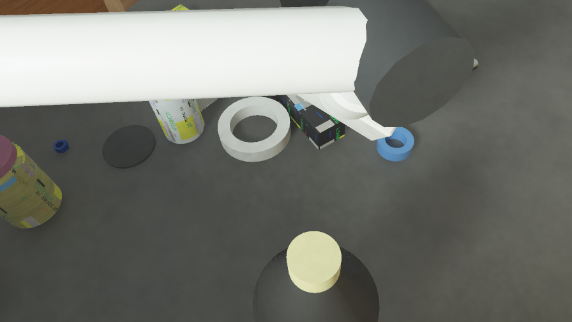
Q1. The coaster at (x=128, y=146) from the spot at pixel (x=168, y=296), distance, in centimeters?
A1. 26.2 centimetres

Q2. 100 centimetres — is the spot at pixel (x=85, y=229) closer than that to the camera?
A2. yes

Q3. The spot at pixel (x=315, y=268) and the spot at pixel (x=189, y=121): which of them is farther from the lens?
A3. the spot at pixel (x=189, y=121)

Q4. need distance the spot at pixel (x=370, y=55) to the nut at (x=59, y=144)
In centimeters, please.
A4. 62.2 centimetres

